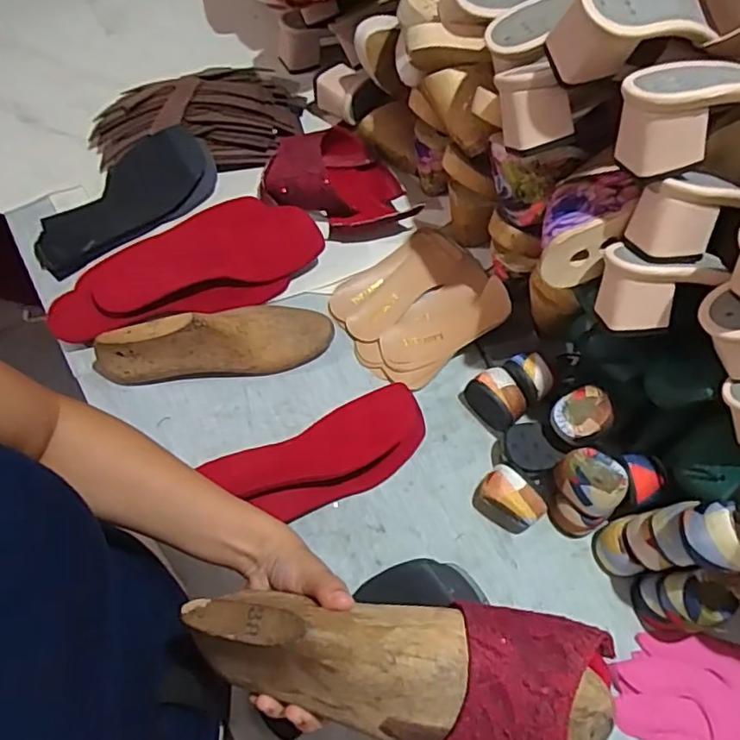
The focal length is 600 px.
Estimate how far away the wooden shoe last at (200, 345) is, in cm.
61.7
